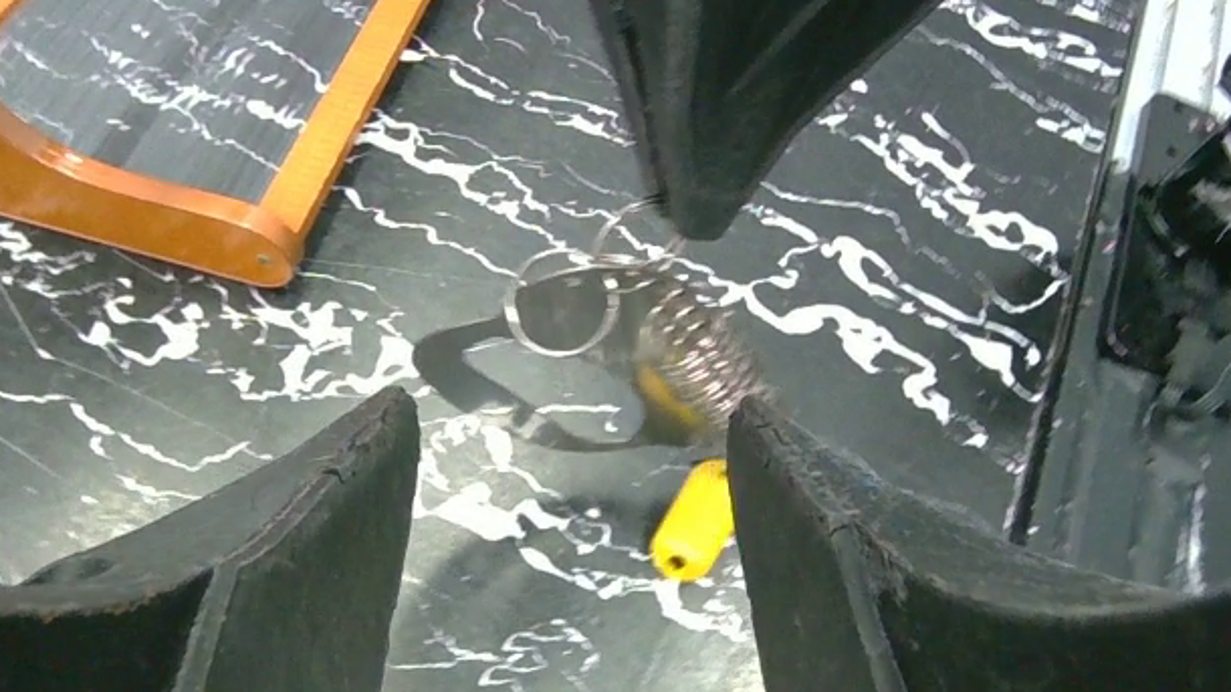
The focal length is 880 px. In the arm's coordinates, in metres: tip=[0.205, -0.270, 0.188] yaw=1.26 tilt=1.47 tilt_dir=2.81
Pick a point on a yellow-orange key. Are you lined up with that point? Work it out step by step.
Yellow-orange key: pixel (697, 525)
Spot straight below the gripper: (490, 640)
Offset right in the image ≈ 0.068 m
Offset up in the image ≈ 0.037 m
Image right, in the arm's axes = (cos(yaw), sin(yaw)) = (cos(1.26), sin(1.26)) = (0.306, 0.952)
Image up, in the arm's axes = (-sin(yaw), cos(yaw)) = (-0.952, 0.306)
Move = offset right × image right + offset up × image up = 0.068 × (0.306, 0.952) + 0.037 × (-0.952, 0.306) = (-0.014, 0.076) m
New position = tip + move = (0.205, -0.270) + (-0.014, 0.076) = (0.191, -0.194) m
Length of the move = √((-0.014)² + 0.076²) = 0.077 m
Lined up (within 0.02 m)? 0.077 ≥ 0.02, so no
